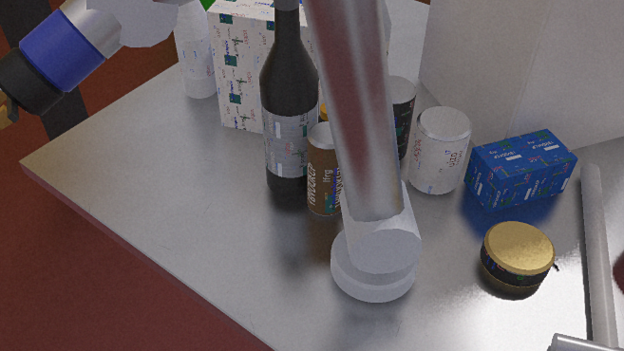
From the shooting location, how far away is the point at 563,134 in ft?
2.85

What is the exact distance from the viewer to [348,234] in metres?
0.65

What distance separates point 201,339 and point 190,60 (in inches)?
38.48

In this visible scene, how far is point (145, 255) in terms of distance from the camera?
0.76 m

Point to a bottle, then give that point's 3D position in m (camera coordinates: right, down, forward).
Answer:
(195, 50), at (-0.192, -0.205, 0.931)

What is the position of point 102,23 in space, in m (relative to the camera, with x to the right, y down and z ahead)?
(-0.192, -0.140, 0.515)

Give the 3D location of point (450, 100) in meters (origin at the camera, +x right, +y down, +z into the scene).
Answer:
(0.227, -0.124, 0.951)

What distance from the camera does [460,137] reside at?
760 millimetres

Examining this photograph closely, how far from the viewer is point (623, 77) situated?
82.5cm

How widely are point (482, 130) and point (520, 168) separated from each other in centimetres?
12.4

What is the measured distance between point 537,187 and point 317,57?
1.485ft

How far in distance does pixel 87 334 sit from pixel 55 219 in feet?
1.67

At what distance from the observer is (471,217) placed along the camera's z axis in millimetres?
804

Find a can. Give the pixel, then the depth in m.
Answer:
[322, 172], 0.740 m

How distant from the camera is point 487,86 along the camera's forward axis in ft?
2.76

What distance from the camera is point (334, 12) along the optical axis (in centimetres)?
44.6
